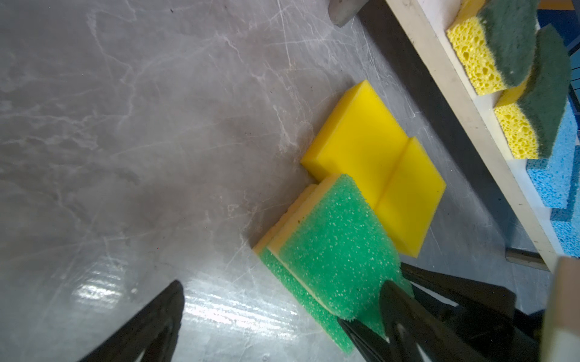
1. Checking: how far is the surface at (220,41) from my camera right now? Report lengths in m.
0.146 meters
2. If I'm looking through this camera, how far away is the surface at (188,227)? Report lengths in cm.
13.5 centimeters
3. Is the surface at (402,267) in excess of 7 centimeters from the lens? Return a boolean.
true
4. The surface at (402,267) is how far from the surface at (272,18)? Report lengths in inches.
8.3 inches
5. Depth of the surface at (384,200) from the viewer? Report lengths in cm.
17.3 centimeters
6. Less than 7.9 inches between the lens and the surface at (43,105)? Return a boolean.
true
